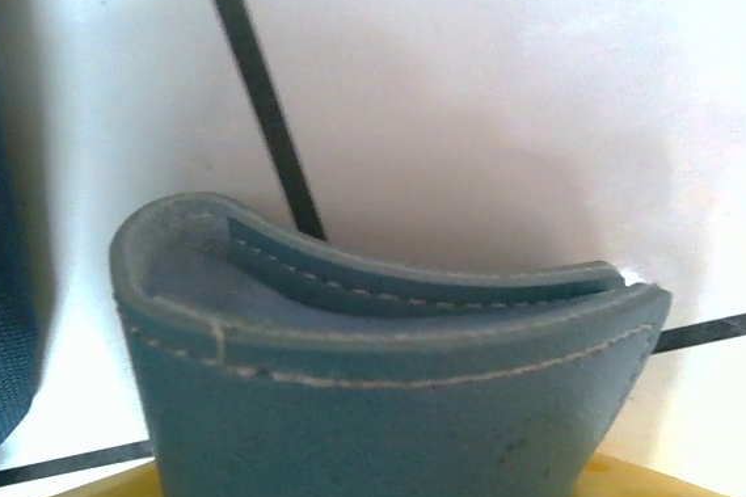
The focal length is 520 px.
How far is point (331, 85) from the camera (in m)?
0.068
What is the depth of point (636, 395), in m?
0.085
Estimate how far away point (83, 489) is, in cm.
7.3
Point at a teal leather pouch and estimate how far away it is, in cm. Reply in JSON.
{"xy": [376, 418], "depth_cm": 4.7}
